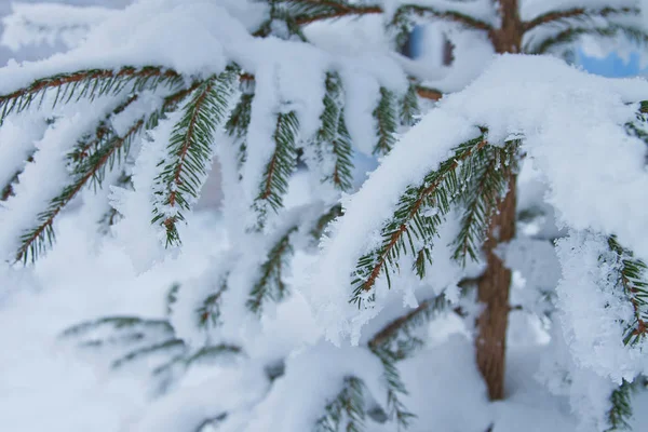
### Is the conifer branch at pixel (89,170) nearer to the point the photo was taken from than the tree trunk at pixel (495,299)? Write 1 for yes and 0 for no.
1

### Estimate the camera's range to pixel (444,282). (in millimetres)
483 millimetres

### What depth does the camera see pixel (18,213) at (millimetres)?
405 millimetres

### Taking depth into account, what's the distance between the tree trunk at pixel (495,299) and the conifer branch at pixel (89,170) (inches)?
19.8 inches

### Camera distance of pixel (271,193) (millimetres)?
451 millimetres

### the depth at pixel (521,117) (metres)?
0.340 metres

